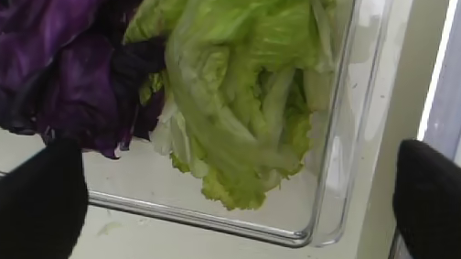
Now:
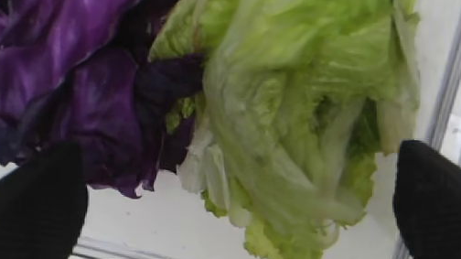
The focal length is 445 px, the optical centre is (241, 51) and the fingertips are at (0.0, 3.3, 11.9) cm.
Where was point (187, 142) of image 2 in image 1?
[158, 113]
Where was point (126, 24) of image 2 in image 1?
[105, 14]
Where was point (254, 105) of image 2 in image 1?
[204, 74]
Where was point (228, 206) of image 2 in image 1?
[189, 160]
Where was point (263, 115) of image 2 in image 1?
[212, 81]
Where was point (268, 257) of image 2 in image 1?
[221, 199]
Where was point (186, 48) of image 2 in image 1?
[153, 33]
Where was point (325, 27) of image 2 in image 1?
[255, 10]
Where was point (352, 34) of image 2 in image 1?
[277, 15]
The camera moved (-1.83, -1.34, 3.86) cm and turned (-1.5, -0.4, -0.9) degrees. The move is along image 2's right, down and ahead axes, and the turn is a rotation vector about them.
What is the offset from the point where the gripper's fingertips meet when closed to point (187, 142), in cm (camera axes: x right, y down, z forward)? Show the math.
In image 1: (158, 113)
Lens distortion: small
Corrected for the turn = (158, 113) rotated by (1.5, 0.4, 0.9) degrees = (161, 100)
Parallax in y = 100 − 142 = -42 px
Pixels from centre = 100 − 51 = 49 px
Depth = (focal length × move down − pixels from centre × move ahead) ÷ parallax = (445 × (-1.34) − 49 × 3.86) ÷ (-42) = (-596.3 − 189.14) ÷ (-42) = -785.44 ÷ (-42) = 18.7 cm
Right of the camera = (x − centre x) × depth ÷ focal length = (187 − 241) × 18.7 ÷ 445 = -2.3 cm
Down from the camera = (y − centre y) × depth ÷ focal length = (142 − 51) × 18.7 ÷ 445 = 3.8 cm
From the fingertips = (right, down, depth) − fingertips = (-2.3, 3.8, 18.7) − (0.0, 3.3, 11.9) = (-2.3, 0.5, 6.8) cm
Between the fingers? no
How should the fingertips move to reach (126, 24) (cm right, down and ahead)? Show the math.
In image 1: (105, 14)
Lens distortion: small
Corrected for the turn = (105, 14) rotated by (1.5, 0.4, 0.9) degrees = (109, 0)
Parallax in y = 0 − 24 = -24 px
Pixels from centre = 0 − 51 = -51 px
Depth = (focal length × move down − pixels from centre × move ahead) ÷ parallax = (445 × (-1.34) − (-51) × 3.86) ÷ (-24) = (-596.3 − (-196.86)) ÷ (-24) = -399.44 ÷ (-24) = 16.6 cm
Right of the camera = (x − centre x) × depth ÷ focal length = (126 − 241) × 16.6 ÷ 445 = -4.3 cm
Down from the camera = (y − centre y) × depth ÷ focal length = (24 − 51) × 16.6 ÷ 445 = -1.0 cm
From the fingertips = (right, down, depth) − fingertips = (-4.3, -1.0, 16.6) − (0.0, 3.3, 11.9) = (-4.3, -4.3, 4.7) cm
Between the fingers? no
